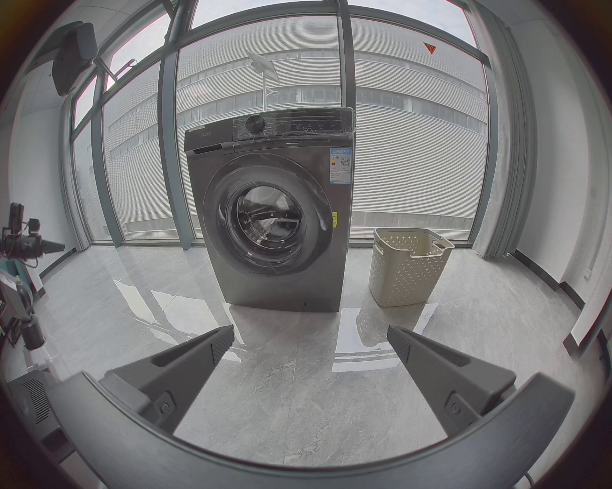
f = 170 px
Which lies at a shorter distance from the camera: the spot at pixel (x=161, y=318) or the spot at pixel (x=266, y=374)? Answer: the spot at pixel (x=266, y=374)
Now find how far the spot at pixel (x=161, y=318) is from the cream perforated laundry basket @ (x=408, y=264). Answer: 127.8 centimetres
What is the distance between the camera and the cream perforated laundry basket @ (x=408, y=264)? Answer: 64.9 centimetres
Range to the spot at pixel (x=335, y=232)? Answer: 57.3 centimetres
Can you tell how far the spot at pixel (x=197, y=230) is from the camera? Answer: 148.4 centimetres
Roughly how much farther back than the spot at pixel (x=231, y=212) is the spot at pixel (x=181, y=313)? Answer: 15.3 centimetres
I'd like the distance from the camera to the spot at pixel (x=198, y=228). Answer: 147.5 centimetres
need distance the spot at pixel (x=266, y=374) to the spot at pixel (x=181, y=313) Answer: 59.1 centimetres
